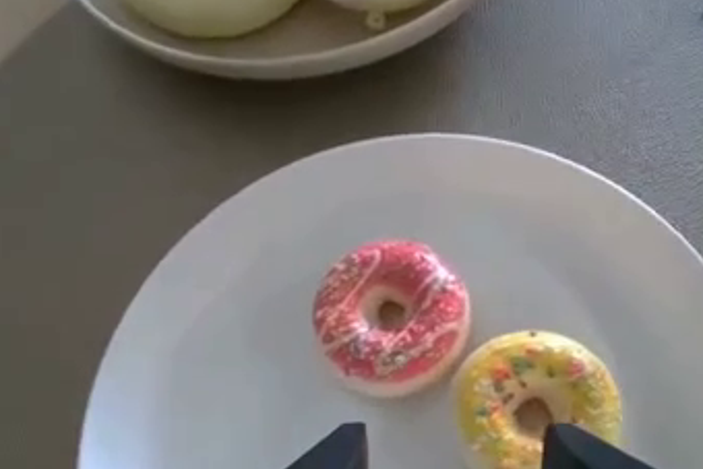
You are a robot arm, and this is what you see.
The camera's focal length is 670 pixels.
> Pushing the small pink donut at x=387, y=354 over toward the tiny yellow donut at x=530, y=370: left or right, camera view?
Right.
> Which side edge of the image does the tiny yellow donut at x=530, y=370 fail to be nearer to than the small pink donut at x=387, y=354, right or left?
Left.
